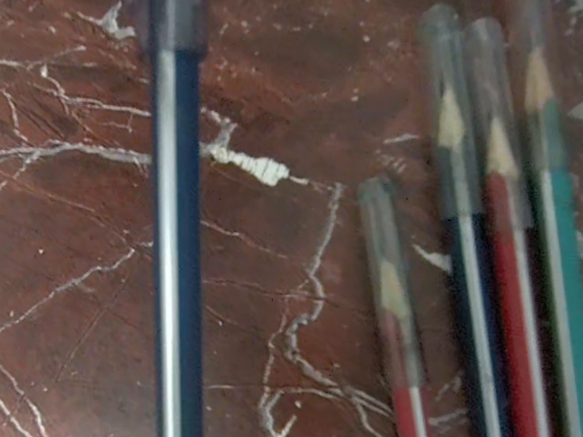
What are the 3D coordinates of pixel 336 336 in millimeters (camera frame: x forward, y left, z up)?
(161, -10, -29)

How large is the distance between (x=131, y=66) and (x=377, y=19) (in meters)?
0.065

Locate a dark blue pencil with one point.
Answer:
(177,323)

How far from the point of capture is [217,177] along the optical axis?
0.545ft

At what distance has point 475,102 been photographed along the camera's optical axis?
0.162 m

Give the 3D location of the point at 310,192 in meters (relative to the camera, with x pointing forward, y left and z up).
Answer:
(0.166, -0.003, 0.006)

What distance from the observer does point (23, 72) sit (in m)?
0.169

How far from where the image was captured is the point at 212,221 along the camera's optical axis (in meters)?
0.165

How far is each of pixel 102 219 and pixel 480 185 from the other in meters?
0.095

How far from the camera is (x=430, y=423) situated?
15.3 cm

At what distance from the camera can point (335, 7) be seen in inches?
6.78

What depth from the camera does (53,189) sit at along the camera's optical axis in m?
0.165

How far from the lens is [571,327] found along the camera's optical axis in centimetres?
15.5

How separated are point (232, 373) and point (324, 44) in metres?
0.083

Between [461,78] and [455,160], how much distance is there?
0.061 feet
